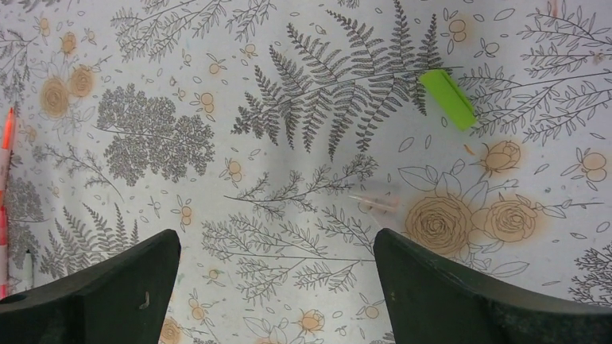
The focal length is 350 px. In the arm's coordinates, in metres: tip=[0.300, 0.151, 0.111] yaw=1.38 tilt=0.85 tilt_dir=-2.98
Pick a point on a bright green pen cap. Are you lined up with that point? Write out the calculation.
Bright green pen cap: pixel (437, 83)
Spot straight below the gripper: (333, 206)
Error right in the picture ≈ 0.066 m
Error up in the picture ≈ 0.079 m
Picture right, in the arm's axes = (cos(yaw), sin(yaw)) = (cos(1.38), sin(1.38)) = (0.190, 0.982)
Picture up, in the arm's axes = (-sin(yaw), cos(yaw)) = (-0.982, 0.190)
Move = error right × picture right + error up × picture up = 0.066 × (0.190, 0.982) + 0.079 × (-0.982, 0.190) = (-0.065, 0.080) m
New position = tip + move = (0.300, 0.151) + (-0.065, 0.080) = (0.235, 0.231) m
Distance to move = √((-0.065)² + 0.080²) = 0.103 m
Lined up (within 0.02 m)? 0.103 ≥ 0.02, so no
